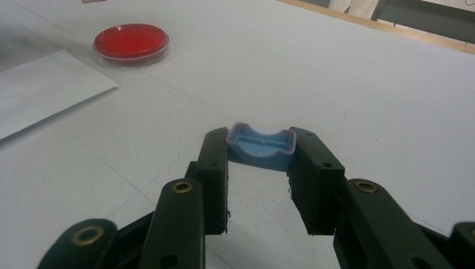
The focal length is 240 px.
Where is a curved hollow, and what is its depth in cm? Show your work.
Location: (260, 146)
Edge pixels: (226, 141), (294, 152)
Span in pixels = sqrt((294 - 226)**2 + (152 - 141)**2) = 69 px
Physical span ~ 2.2 cm
Depth = focal length * physical span / span in pixels = 240 * 2.2 / 69 = 7.7 cm
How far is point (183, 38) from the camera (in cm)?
30.7
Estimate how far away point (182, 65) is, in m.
0.263
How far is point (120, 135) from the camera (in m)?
0.188
